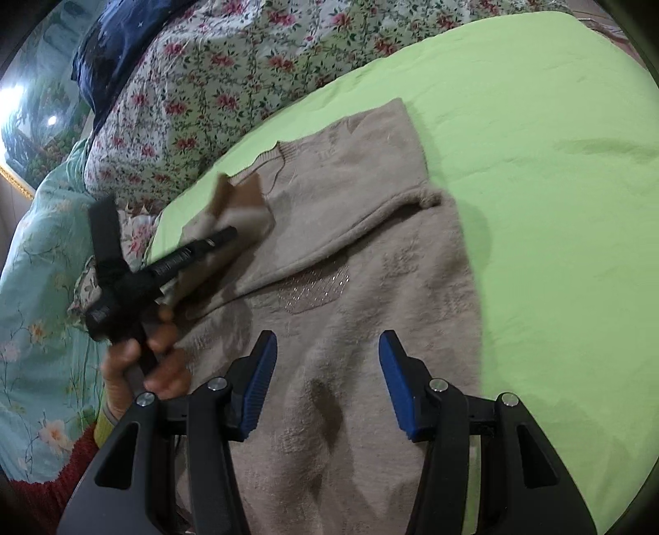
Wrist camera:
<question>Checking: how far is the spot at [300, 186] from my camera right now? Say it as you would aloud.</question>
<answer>Thirty centimetres</answer>
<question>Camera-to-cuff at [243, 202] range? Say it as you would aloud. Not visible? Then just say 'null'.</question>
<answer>Twenty-six centimetres</answer>
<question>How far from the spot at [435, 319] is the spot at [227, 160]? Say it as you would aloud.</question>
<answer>Fifty-two centimetres</answer>
